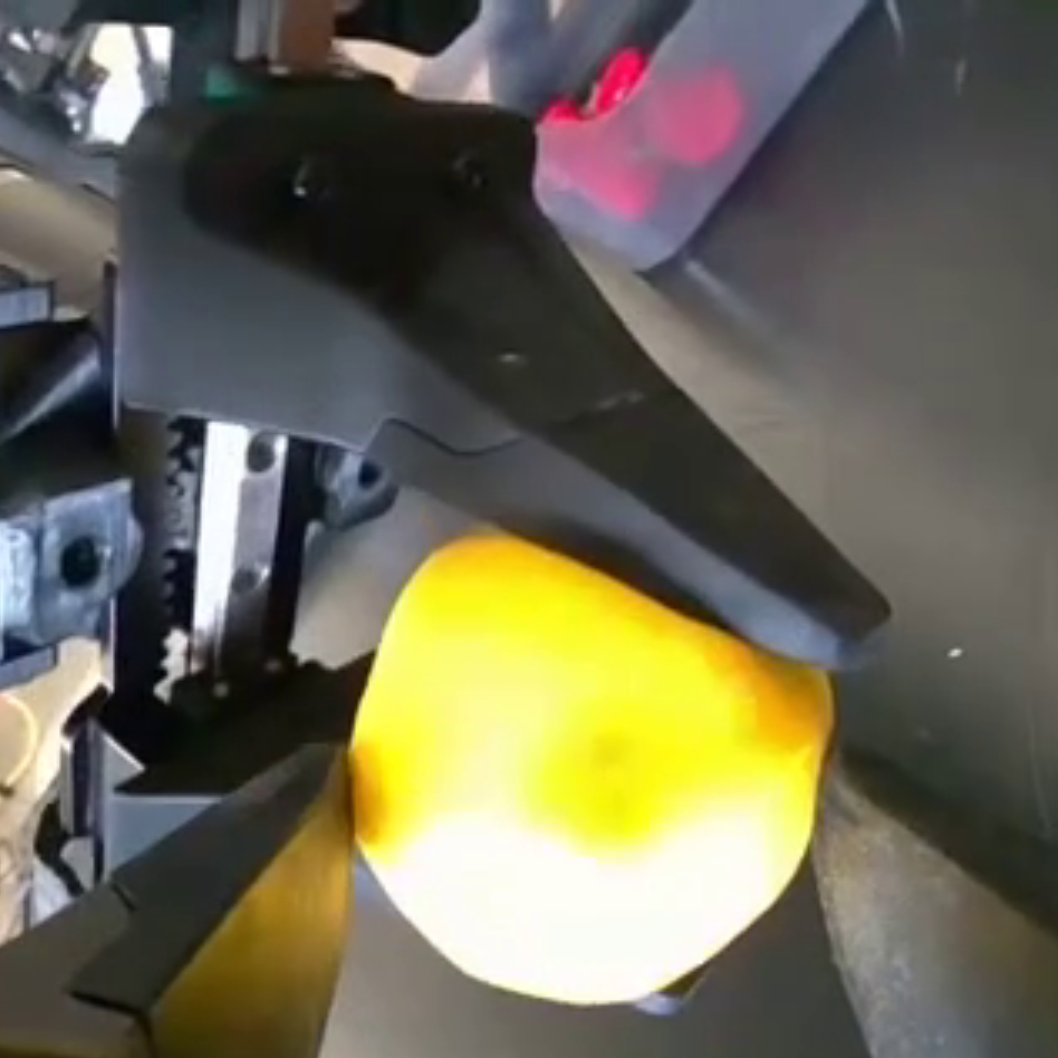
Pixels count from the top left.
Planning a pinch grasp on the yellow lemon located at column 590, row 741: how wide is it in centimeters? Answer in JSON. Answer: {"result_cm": 4.4}
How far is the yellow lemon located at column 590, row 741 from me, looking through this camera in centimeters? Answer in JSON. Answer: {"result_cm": 9.6}
